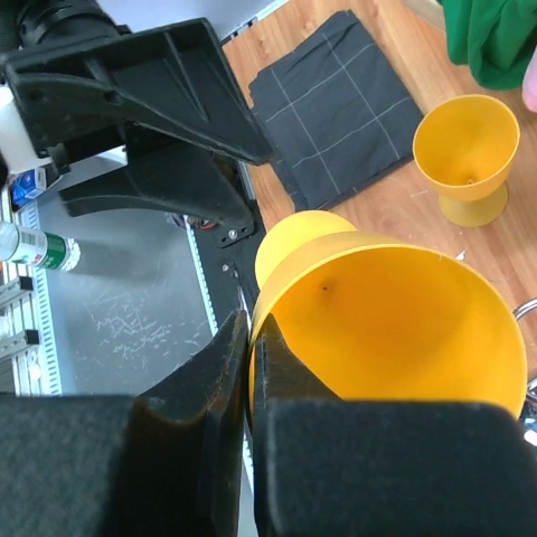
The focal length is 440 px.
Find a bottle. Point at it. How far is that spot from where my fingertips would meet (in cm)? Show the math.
Where the fingertips would meet: at (252, 323), depth ≈ 14.9 cm
Bottle: at (12, 246), depth ≈ 69.7 cm
Forward = object depth − fingertip depth = 69.7 − 14.9 = 54.8 cm
Right of the fingertips ≈ -41.1 cm
Down from the fingertips ≈ -5.0 cm
Total distance = √(forward² + right² + down²) = √(54.8² + (-41.1)² + (-5.0)²) = 68.7 cm
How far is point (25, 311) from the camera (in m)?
0.851
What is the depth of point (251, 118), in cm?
22.5
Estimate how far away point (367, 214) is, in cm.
56.9
